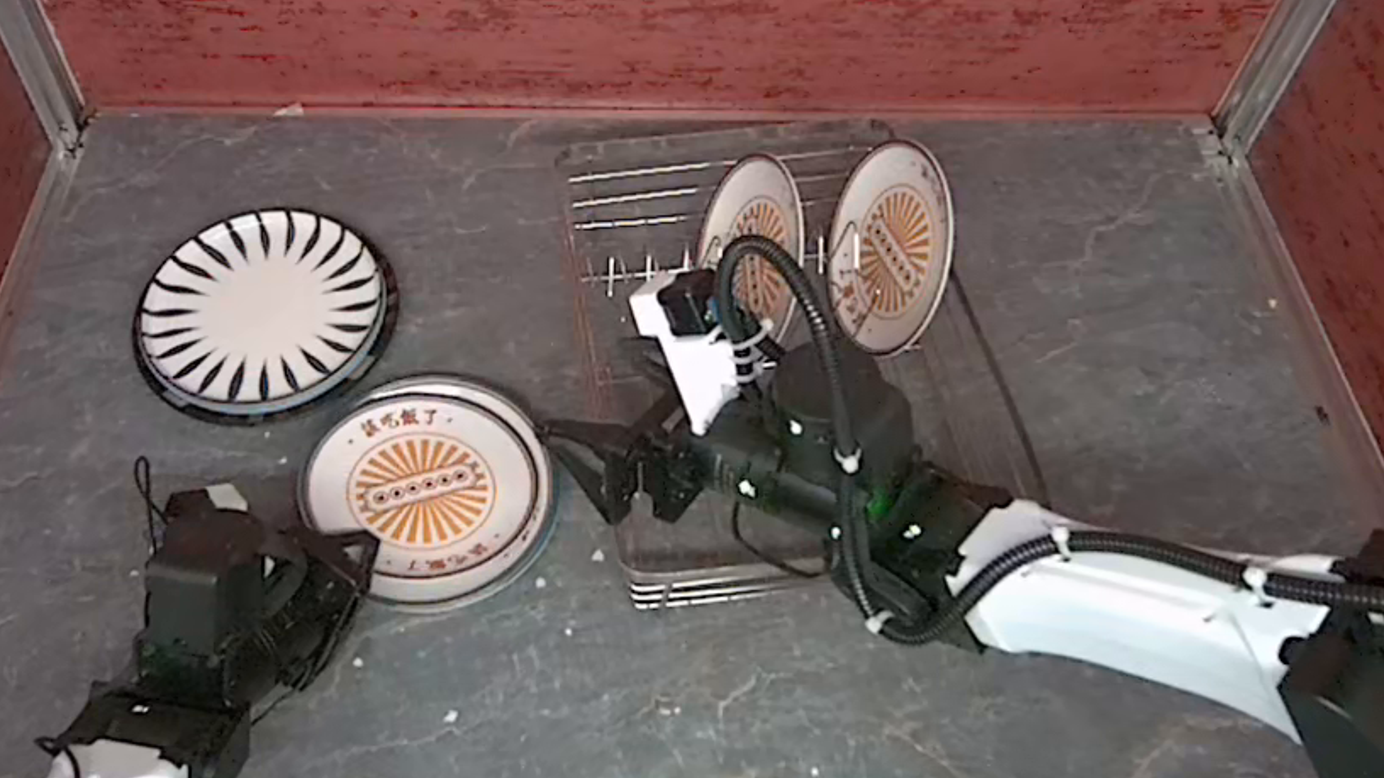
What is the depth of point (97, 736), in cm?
62.7
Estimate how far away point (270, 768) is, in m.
0.84
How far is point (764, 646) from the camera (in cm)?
90.1
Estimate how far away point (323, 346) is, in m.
1.03
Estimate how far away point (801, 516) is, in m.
0.70
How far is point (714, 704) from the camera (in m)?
0.87
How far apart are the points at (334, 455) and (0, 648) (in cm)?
27.1
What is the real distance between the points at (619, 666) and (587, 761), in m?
0.07
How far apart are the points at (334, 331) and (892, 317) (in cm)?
46.9
